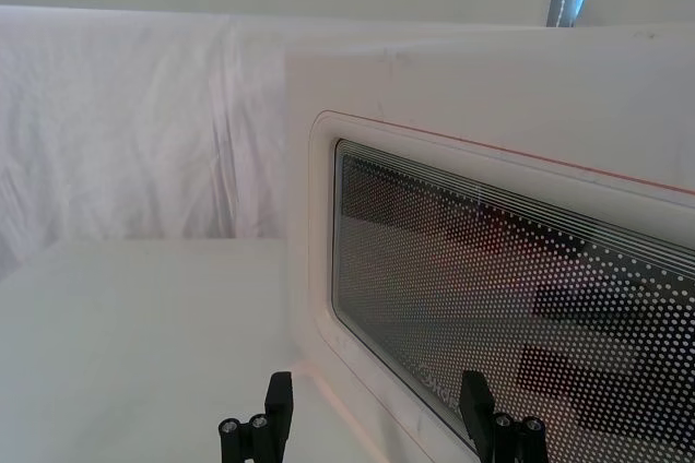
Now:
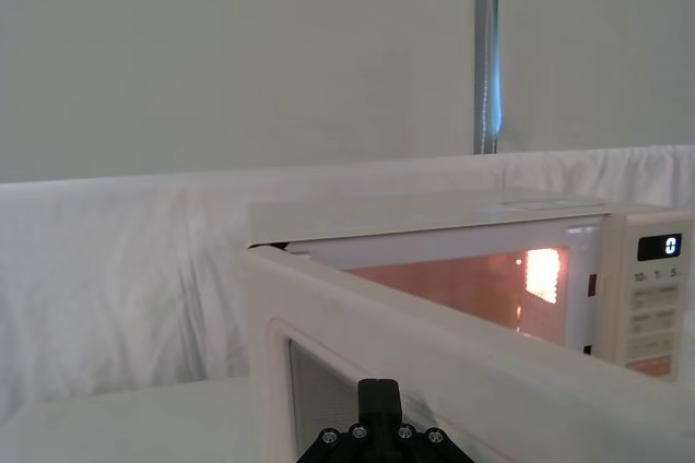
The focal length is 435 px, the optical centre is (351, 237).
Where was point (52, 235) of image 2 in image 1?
[83, 69]
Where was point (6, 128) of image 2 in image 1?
out of view
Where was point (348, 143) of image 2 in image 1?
[404, 12]
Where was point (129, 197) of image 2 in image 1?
[163, 34]
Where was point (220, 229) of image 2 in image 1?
[258, 83]
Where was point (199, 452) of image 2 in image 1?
[225, 295]
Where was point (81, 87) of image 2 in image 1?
out of view
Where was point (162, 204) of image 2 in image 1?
[198, 47]
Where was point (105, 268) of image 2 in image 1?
[137, 112]
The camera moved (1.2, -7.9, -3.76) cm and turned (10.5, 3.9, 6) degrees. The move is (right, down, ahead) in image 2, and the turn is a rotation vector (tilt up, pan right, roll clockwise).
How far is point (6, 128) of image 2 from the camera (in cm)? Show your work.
Match in image 1: out of view, so can't triangulate
Estimated depth ≈ 80.9 cm
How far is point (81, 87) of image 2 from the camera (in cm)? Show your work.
Match in image 1: out of view, so can't triangulate
Estimated depth ≈ 82.0 cm
